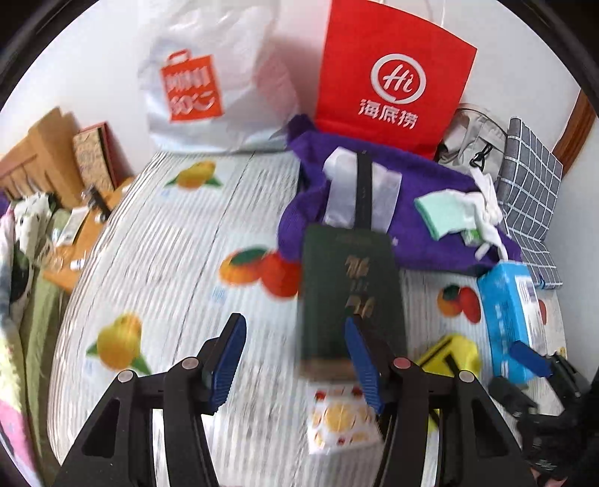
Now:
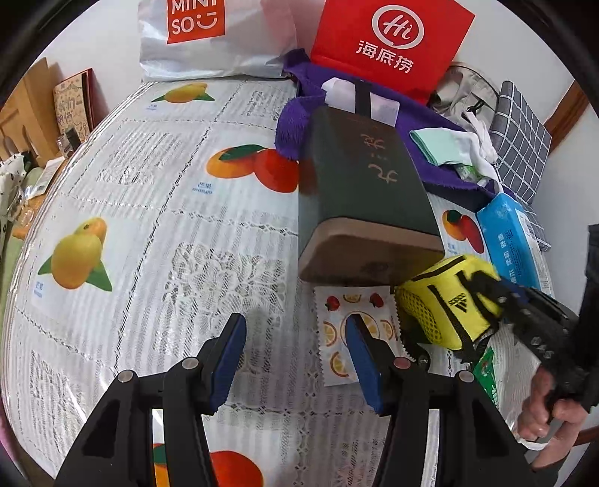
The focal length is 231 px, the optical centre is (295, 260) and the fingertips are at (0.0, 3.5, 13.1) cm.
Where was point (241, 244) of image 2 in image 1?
[250, 350]
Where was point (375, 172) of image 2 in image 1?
[353, 308]
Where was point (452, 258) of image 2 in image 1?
[442, 342]
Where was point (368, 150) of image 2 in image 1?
[351, 280]
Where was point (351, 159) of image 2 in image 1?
[334, 289]
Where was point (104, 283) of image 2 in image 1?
[145, 371]
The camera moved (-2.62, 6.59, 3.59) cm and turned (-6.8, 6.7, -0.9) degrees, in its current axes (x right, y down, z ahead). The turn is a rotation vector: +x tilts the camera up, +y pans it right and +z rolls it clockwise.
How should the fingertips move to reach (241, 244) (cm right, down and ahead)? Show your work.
Same point in image 1: (250, 350)
Lens distortion: too large to triangulate
Estimated depth ≈ 15.5 cm
Right of the camera = (x - centre x) × depth / focal length = (241 - 295) × 15.5 / 231 = -3.6 cm
Down from the camera = (y - centre y) × depth / focal length = (244 - 260) × 15.5 / 231 = -1.1 cm
From the fingertips = (right, down, depth) - fingertips = (-3.6, -1.1, 15.5) - (0.0, 3.5, 13.1) = (-3.6, -4.6, 2.4) cm
Between the fingers? no
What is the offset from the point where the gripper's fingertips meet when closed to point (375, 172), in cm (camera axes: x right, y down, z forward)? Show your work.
Same point in image 1: (353, 308)
Lens distortion: too large to triangulate
Estimated depth ≈ 12.3 cm
Right of the camera ≈ 4.7 cm
Down from the camera ≈ -5.1 cm
From the fingertips = (right, down, depth) - fingertips = (4.7, -5.1, 12.3) - (0.0, 3.5, 13.1) = (4.7, -8.6, -0.8) cm
Between the fingers? no
